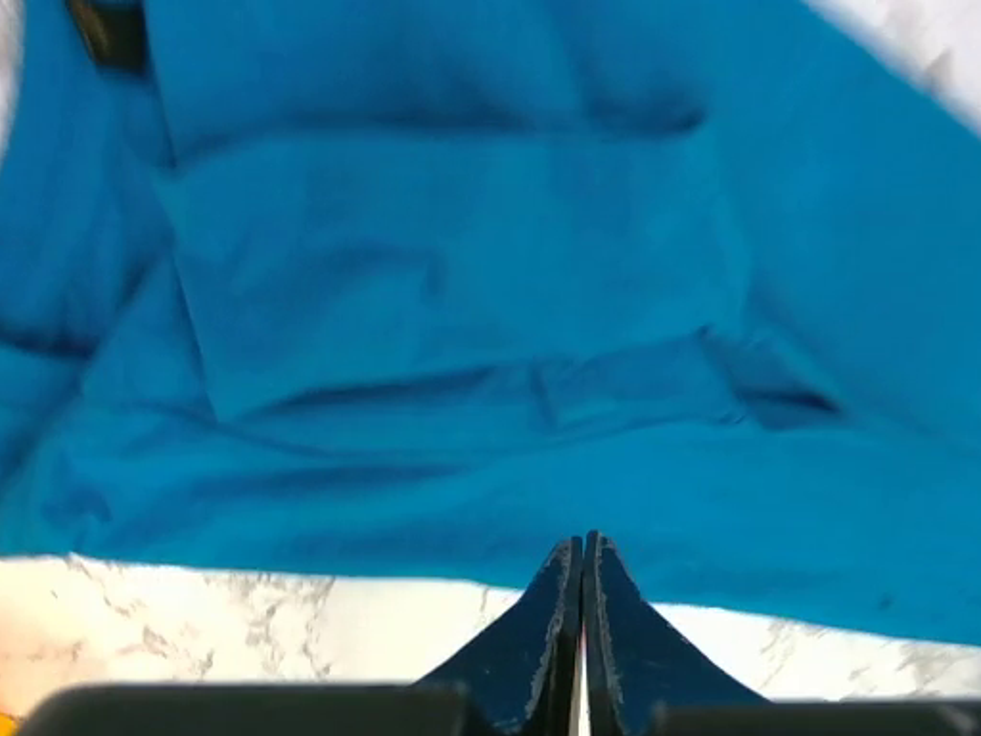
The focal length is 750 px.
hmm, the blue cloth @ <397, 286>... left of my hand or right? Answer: The answer is left.
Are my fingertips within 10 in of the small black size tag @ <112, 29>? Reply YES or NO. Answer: YES
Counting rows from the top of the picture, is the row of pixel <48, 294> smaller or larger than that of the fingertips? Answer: The row number is smaller for pixel <48, 294>.
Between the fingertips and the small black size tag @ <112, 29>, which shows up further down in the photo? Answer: The fingertips are further down in the photo.
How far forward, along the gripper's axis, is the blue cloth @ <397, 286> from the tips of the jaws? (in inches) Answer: About 3.4 in.
